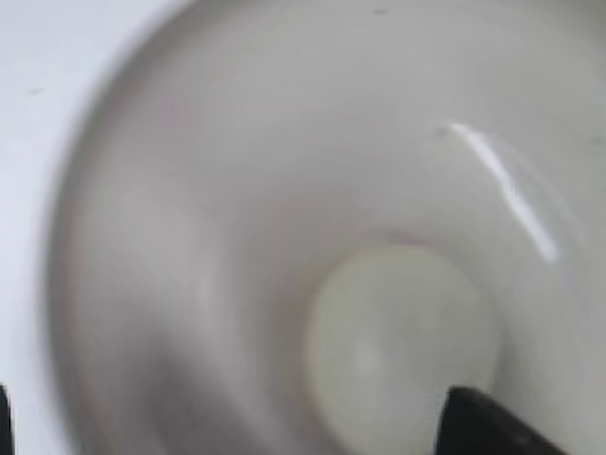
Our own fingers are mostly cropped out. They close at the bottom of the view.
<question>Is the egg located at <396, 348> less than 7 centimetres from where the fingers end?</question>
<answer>No.</answer>
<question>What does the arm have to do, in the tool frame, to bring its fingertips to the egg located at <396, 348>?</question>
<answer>5.4 centimetres to the right, 3.5 centimetres down, 9.9 centimetres forward.</answer>
